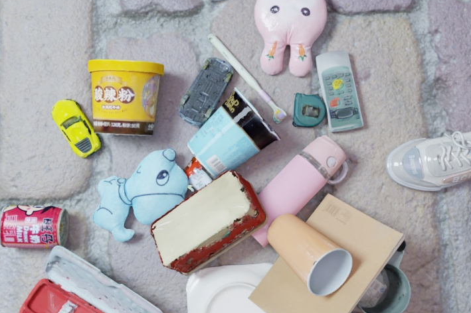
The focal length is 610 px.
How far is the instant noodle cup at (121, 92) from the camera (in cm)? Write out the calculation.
Edges: (88, 69), (164, 69)
Physical size across the view ≈ 12.0 cm
Apparent size = 164 - 88 = 76 px
Distance from the camera = focal length × physical size / apparent size = 610 × 12.0 / 76 = 96.3 cm
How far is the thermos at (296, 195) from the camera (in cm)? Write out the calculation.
Edges: (252, 235), (345, 154)
Physical size across the view ≈ 19.8 cm
Apparent size = √((345 - 252)² + (235 - 154)²) = 123 px
Distance from the camera = focal length × physical size / apparent size = 610 × 19.8 / 123 = 98.2 cm
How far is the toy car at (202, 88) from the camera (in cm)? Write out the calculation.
Edges: (225, 61), (186, 122)
Physical size across the view ≈ 11.9 cm
Apparent size = √((225 - 186)² + (122 - 61)²) = 72 px
Distance from the camera = focal length × physical size / apparent size = 610 × 11.9 / 72 = 100.8 cm
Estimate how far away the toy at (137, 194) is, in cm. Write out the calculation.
Edges: (94, 222), (184, 171)
Physical size across the view ≈ 16.5 cm
Apparent size = √((184 - 94)² + (222 - 171)²) = 103 px
Distance from the camera = focal length × physical size / apparent size = 610 × 16.5 / 103 = 97.7 cm
